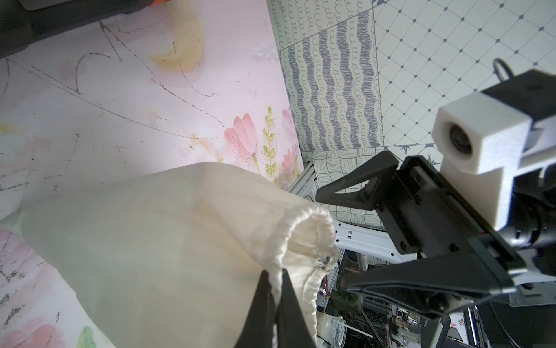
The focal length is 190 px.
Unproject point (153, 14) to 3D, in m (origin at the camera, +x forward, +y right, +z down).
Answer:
(0.318, -0.198, -0.237)

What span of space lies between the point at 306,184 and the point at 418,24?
523 millimetres

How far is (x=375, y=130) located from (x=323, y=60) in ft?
0.867

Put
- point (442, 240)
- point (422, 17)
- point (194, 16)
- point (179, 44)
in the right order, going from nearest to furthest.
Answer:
point (442, 240) → point (179, 44) → point (194, 16) → point (422, 17)

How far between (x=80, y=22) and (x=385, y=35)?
610 mm

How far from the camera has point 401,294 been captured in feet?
0.479

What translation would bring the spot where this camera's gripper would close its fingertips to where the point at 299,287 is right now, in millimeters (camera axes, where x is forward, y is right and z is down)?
(23, 15, 16)

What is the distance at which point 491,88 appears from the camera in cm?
10.5

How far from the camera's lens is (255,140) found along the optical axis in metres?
0.520

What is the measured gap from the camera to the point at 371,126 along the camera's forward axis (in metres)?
0.618

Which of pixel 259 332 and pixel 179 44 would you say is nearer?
pixel 259 332

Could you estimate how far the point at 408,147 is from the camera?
0.588 m

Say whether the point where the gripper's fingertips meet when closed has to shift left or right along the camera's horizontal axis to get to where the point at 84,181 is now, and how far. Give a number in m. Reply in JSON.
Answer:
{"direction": "left", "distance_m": 0.244}

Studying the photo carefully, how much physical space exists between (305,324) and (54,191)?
12.51 inches

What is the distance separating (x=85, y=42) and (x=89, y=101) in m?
0.070

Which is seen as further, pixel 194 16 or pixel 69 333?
pixel 194 16

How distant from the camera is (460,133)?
0.382 ft

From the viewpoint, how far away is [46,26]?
19.5 cm

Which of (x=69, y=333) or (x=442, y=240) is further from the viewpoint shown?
(x=69, y=333)

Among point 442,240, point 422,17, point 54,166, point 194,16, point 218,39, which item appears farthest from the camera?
point 422,17

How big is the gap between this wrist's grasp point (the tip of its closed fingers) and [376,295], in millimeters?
99

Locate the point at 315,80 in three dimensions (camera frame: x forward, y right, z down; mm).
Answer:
(655, 138, -281)

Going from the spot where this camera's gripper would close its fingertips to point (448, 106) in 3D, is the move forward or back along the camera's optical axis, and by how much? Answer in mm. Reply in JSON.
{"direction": "forward", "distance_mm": 23}

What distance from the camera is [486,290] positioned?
10.9 centimetres

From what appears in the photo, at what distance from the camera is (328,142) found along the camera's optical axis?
0.725 metres

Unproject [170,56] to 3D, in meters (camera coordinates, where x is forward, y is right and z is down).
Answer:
(0.340, -0.182, -0.185)

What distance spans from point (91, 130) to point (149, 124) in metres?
0.071
